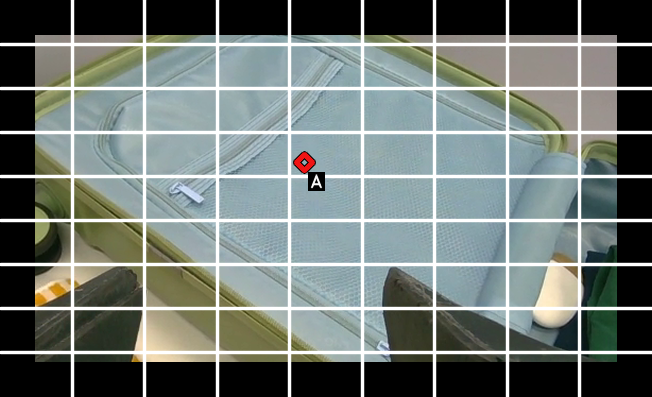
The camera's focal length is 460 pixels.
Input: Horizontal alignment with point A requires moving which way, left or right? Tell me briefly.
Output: Confirmed: right.
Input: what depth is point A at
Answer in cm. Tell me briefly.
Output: Depth: 46.0 centimeters.
